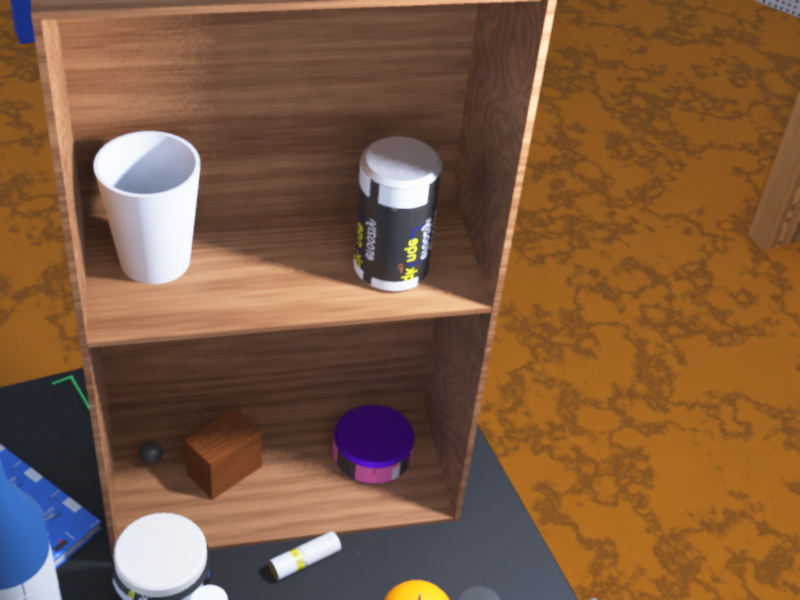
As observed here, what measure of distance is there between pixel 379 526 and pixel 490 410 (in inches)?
42.61

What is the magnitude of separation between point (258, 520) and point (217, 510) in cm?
4.3

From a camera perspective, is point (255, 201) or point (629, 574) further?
point (629, 574)

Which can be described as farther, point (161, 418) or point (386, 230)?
point (161, 418)

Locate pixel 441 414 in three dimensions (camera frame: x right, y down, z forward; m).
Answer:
(0.043, 0.119, 1.318)

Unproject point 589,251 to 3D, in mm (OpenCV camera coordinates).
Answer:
(402, -103, 2685)

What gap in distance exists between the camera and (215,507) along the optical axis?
128.5 cm

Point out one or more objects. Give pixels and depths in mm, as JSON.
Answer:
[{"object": "battery", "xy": [304, 555], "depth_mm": 1236}, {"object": "ball", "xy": [150, 452], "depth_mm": 1300}]

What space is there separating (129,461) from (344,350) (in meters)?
0.252

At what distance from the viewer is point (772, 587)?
83.47 inches

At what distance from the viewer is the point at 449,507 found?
130.7 cm

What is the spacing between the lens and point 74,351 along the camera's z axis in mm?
2374

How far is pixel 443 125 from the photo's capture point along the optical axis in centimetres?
113.2

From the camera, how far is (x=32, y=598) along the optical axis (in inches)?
41.90

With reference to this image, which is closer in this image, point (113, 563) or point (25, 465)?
point (113, 563)

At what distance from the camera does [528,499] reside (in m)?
2.211

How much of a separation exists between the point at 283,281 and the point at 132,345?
242 millimetres

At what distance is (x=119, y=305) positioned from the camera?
3.448 feet
